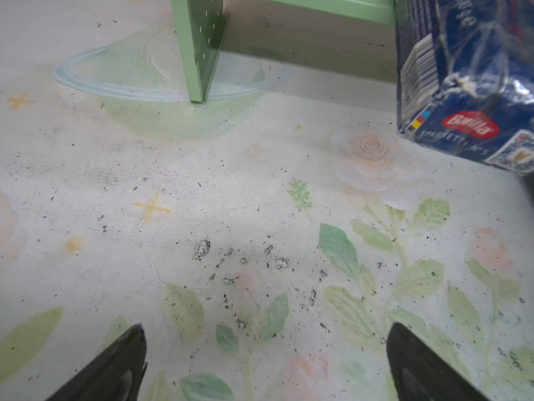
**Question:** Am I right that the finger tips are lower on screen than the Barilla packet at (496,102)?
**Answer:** Yes

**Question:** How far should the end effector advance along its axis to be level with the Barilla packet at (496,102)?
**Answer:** ~4.6 cm

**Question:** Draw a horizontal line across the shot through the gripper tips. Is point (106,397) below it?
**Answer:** Yes

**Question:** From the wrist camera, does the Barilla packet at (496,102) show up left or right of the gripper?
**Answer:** Right

